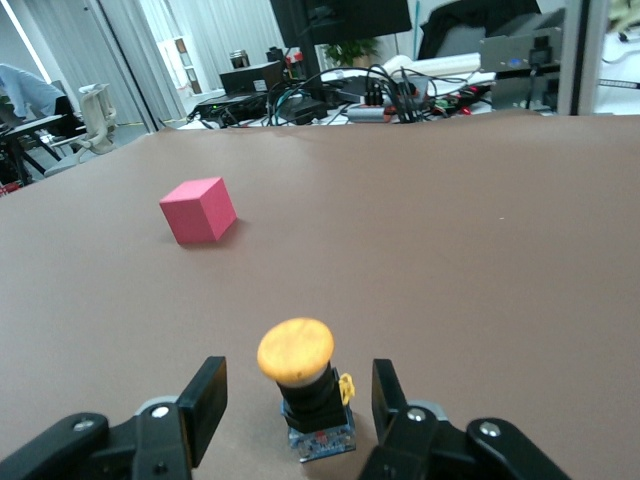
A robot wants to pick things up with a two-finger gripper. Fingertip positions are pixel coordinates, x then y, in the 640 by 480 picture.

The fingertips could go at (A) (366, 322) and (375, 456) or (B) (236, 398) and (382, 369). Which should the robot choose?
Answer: B

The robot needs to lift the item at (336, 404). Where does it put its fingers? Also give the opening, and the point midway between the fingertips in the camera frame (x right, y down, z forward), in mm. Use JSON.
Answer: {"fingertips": [[252, 408], [362, 360]], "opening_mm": 59, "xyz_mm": [-7, 70, 195]}

